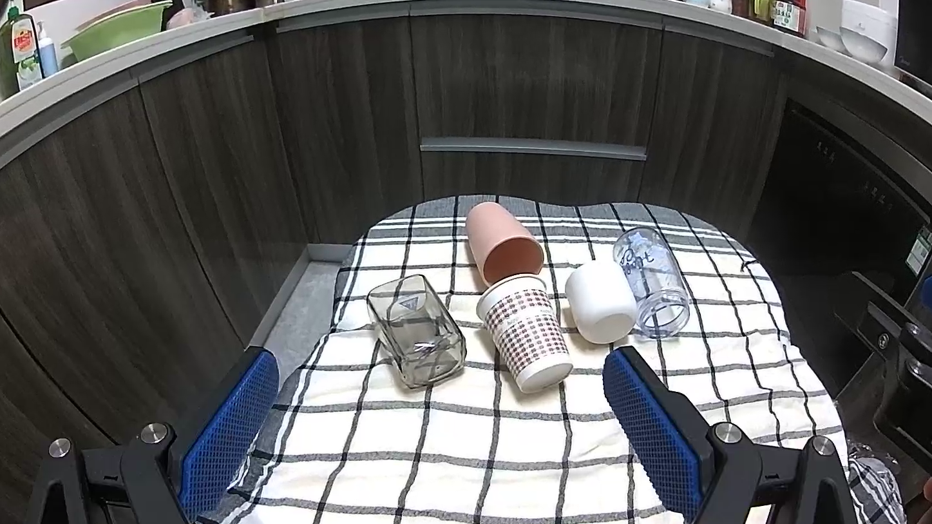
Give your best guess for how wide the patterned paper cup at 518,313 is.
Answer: About 5.8cm
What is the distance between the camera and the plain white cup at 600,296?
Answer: About 35.3cm
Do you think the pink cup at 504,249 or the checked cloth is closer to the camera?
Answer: The checked cloth
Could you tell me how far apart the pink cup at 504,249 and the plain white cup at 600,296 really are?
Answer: About 11.5cm
